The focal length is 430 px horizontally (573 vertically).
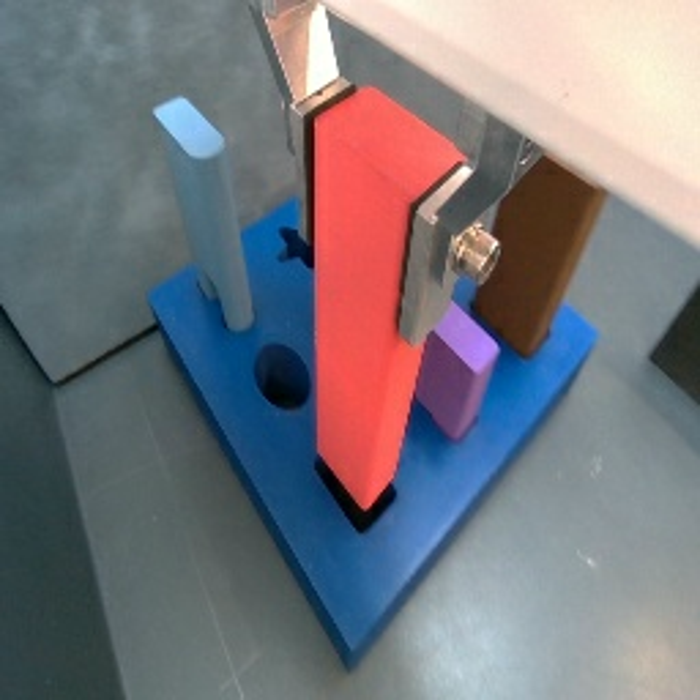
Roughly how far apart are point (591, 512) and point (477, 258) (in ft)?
0.80

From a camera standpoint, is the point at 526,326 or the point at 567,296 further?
the point at 567,296

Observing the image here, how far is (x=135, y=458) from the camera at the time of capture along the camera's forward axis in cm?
30.3

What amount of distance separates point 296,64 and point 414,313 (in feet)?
0.21

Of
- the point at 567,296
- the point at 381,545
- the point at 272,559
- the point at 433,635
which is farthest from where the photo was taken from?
the point at 567,296

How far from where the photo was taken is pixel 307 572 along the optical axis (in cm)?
21.9

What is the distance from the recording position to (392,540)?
22.7 cm

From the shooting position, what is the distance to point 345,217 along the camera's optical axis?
0.13 m

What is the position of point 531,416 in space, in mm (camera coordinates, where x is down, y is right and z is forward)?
(30, 117, 263)

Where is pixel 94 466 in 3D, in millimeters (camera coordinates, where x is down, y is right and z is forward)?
(60, -175, 300)

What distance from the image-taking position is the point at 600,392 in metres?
0.33

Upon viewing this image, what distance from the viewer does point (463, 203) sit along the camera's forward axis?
10.5 cm

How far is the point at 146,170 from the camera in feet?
1.13

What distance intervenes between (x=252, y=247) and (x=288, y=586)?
0.19m

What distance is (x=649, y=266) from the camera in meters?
0.40

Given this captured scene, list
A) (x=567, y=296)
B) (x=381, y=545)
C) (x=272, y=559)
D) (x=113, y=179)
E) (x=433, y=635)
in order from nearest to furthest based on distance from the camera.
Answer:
(x=381, y=545) → (x=433, y=635) → (x=272, y=559) → (x=113, y=179) → (x=567, y=296)

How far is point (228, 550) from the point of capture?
273 mm

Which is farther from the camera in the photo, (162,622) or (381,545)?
(162,622)

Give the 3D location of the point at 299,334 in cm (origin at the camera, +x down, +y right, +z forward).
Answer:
(-0.9, -2.9, 29.3)

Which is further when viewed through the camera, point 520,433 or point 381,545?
point 520,433

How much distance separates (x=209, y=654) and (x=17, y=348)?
0.716ft

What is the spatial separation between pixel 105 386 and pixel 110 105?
0.16 meters
